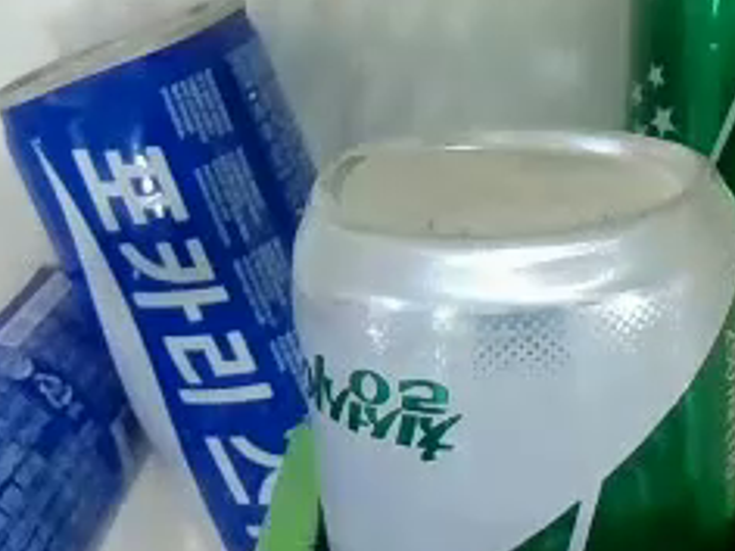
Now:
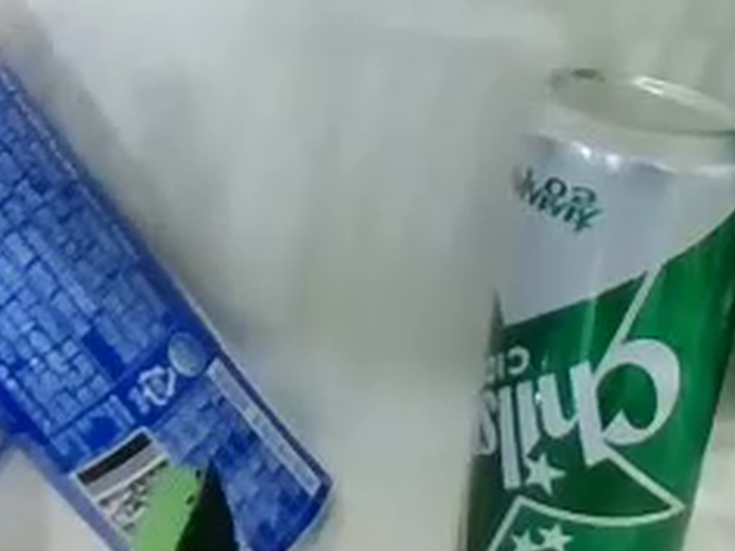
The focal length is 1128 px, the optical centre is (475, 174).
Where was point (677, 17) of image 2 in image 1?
hidden
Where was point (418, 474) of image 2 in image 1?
hidden
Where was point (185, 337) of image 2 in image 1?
moved
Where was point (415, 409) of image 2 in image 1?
hidden
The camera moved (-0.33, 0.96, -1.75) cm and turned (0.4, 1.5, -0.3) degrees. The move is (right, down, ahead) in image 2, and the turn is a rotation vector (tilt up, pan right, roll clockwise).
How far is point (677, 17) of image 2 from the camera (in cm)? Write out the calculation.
Same point in image 1: hidden, so can't triangulate
Depth ≈ 24.5 cm
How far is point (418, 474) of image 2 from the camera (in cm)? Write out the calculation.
Same point in image 1: hidden, so can't triangulate
Depth ≈ 27.7 cm
